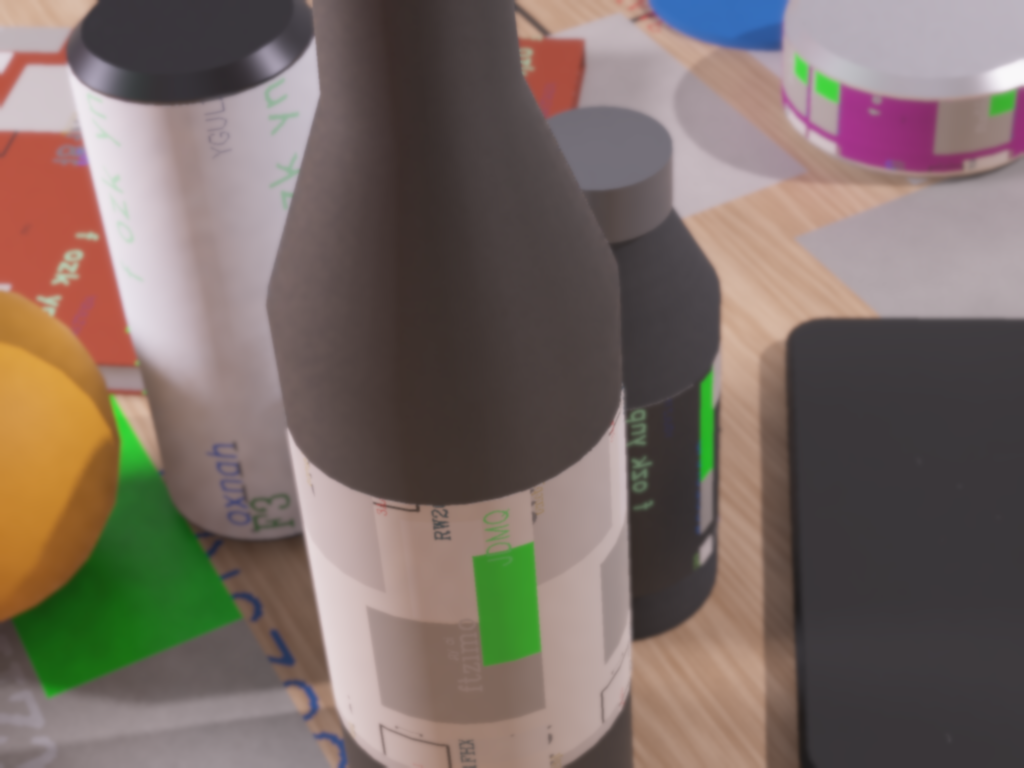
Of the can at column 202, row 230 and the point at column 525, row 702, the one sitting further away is the can at column 202, row 230.
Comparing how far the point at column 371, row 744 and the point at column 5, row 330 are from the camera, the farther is the point at column 5, row 330.
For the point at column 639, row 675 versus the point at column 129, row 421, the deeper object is the point at column 129, row 421.
